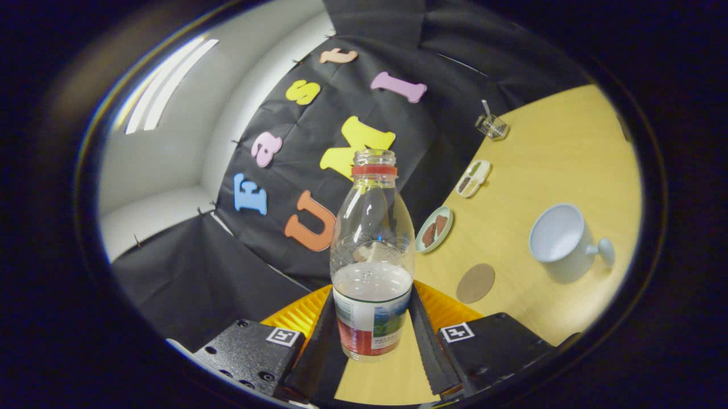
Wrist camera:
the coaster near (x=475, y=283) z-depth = 0.302 m
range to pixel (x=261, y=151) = 1.056 m
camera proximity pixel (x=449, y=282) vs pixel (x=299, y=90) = pixel (x=449, y=282)
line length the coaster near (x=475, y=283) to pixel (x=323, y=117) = 1.104 m
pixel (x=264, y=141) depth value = 1.045 m
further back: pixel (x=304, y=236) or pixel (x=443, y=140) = pixel (x=304, y=236)
